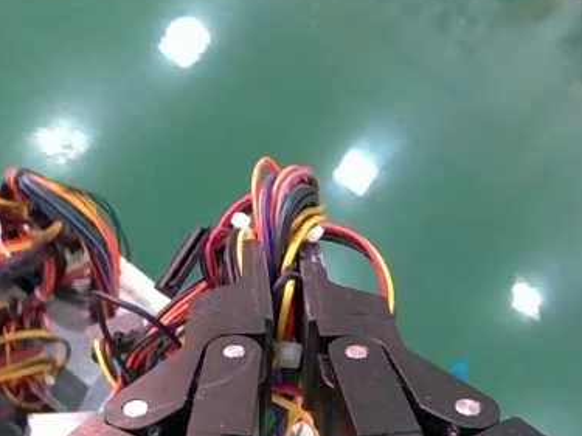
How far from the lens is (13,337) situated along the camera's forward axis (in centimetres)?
39.3

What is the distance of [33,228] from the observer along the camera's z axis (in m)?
0.449

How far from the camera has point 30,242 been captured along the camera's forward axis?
1.379 feet

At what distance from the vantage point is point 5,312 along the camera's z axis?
0.435 m
